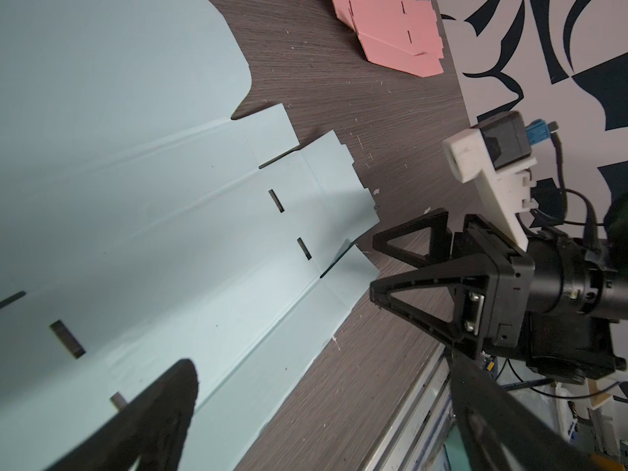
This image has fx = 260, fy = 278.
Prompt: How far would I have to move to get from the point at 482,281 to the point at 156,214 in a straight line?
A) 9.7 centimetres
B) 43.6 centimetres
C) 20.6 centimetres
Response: C

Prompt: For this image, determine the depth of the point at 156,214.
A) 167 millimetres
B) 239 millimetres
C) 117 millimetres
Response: A

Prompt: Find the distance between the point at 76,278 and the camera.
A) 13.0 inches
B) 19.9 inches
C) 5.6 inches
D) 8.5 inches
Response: C

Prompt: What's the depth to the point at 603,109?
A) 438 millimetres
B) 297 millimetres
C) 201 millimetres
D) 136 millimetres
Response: A

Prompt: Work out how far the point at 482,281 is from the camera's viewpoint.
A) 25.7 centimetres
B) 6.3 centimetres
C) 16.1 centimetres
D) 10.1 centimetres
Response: C

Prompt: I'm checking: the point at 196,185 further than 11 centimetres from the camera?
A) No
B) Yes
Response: B

